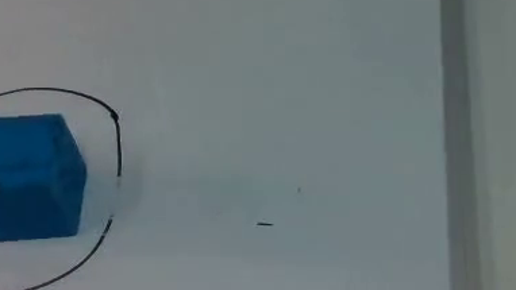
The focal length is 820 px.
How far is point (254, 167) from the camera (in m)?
0.492
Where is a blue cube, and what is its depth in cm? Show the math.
Pixel: (20, 176)
Edges: (15, 118), (23, 239)
Apparent span = √((23 − 15)² + (239 − 118)²) = 121 px
Physical span ≈ 6.7 cm
Depth = focal length × physical span / apparent span = 820 × 6.7 / 121 = 45.4 cm
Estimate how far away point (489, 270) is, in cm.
44.5
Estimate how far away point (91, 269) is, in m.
0.449
